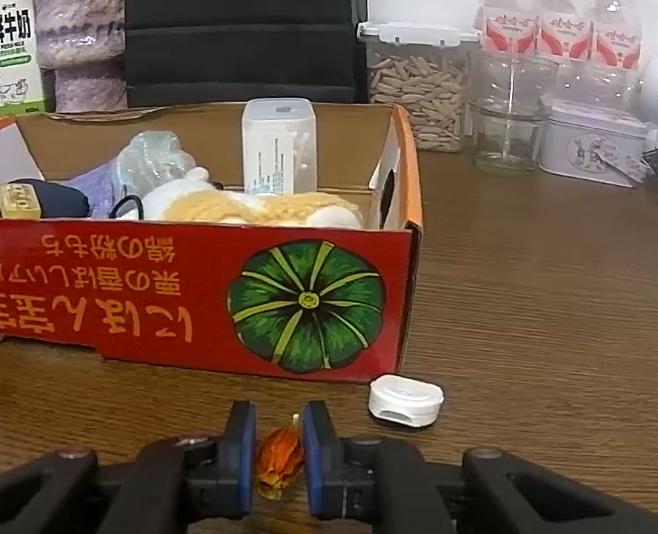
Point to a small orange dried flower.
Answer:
(278, 455)

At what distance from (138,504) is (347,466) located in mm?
41

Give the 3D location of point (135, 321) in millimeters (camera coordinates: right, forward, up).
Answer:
(-80, 219, -23)

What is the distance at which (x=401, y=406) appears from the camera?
19.5 centimetres

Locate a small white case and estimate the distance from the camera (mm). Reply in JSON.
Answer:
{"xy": [404, 400], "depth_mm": 197}

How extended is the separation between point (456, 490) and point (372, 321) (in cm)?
12.2

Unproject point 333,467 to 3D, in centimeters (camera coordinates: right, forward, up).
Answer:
(0.1, 9.5, -3.6)

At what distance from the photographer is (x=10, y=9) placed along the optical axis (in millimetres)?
563

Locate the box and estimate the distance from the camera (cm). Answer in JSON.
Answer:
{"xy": [128, 289], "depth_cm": 21.1}

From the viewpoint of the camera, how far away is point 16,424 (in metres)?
0.192

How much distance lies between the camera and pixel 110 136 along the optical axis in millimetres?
418

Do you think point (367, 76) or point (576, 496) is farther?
point (367, 76)

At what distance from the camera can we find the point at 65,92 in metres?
0.591

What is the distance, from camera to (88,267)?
20.7 centimetres

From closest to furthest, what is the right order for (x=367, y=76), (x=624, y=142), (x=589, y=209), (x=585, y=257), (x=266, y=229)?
(x=266, y=229)
(x=585, y=257)
(x=589, y=209)
(x=624, y=142)
(x=367, y=76)

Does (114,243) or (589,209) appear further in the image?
(589,209)

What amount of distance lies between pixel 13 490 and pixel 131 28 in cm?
58.2

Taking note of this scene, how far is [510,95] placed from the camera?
0.497 metres

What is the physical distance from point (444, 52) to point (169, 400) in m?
0.424

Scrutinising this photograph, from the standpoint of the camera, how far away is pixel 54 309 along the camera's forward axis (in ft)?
0.724
